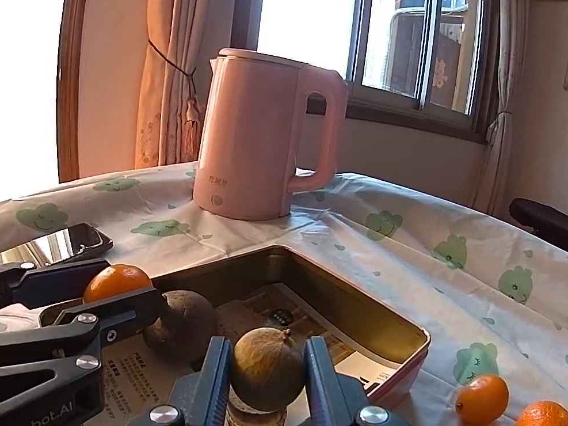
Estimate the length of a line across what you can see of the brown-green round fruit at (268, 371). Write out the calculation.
Physical size ≈ 2.8 cm
Opposite edges: (268, 327), (268, 411)
Size in the image = 411 - 327 = 84 px
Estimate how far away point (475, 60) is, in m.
1.711
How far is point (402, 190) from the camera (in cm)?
46.0
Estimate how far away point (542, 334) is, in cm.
28.2
